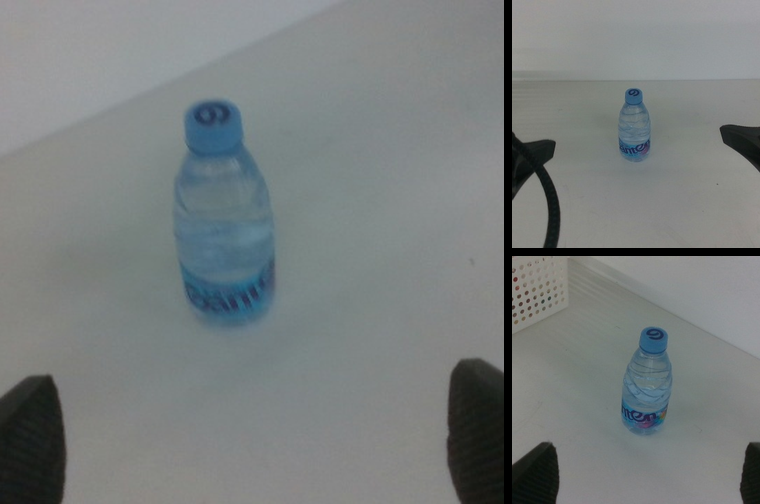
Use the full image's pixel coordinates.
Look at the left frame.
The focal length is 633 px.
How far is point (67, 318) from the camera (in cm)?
46.1
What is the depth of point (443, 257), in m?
0.47
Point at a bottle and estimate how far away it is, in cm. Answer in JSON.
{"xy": [223, 210], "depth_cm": 33.6}
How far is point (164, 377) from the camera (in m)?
0.42
